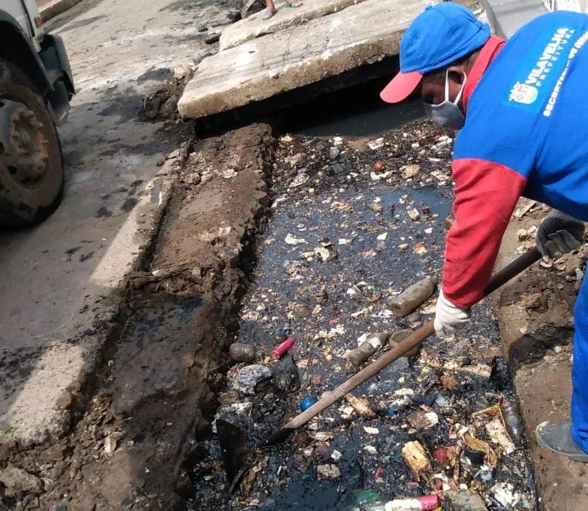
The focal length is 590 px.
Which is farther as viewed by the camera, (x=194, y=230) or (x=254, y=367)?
(x=194, y=230)

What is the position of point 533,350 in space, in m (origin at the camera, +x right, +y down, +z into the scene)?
(1.11, 0.44, 2.72)

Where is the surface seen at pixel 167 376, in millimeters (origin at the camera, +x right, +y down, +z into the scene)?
(-645, 618, 3063)

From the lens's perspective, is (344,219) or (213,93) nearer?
(344,219)

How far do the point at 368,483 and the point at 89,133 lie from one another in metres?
4.54

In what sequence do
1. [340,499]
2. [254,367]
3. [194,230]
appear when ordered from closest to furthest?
[340,499]
[254,367]
[194,230]

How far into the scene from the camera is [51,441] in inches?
110

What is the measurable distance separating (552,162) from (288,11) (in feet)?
18.4

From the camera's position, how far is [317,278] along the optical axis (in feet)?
12.0

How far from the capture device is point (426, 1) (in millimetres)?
5459

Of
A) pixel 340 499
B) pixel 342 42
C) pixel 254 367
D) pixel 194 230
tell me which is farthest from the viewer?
pixel 342 42

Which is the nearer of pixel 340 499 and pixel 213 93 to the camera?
pixel 340 499

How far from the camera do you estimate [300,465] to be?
2667 millimetres

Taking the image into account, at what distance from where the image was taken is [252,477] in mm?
2660

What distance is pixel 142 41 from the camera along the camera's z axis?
8.08m

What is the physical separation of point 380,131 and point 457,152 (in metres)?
3.49

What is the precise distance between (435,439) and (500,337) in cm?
67

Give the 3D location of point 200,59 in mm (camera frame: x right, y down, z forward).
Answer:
(-1076, -2279, 6907)

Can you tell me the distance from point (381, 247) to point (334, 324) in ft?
2.33

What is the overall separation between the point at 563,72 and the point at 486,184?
0.37 m

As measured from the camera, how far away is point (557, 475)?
2217 mm

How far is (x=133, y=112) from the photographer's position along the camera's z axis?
19.8 ft

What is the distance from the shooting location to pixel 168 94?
6.08m
